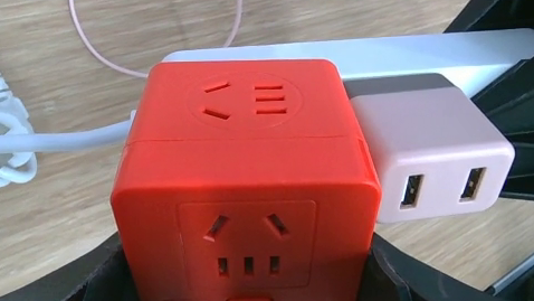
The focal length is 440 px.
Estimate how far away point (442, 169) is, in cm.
11.6
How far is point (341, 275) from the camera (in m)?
0.11
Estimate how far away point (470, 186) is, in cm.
12.3
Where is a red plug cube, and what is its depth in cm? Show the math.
Location: (246, 199)
Edges: (112, 201), (380, 195)
Size in pixels = √((380 - 112)² + (201 - 195)²) = 268 px
Real size ≈ 5.8 cm
Distance from the camera = focal length × real size / size in pixels = 440 × 5.8 / 268 = 9.5 cm
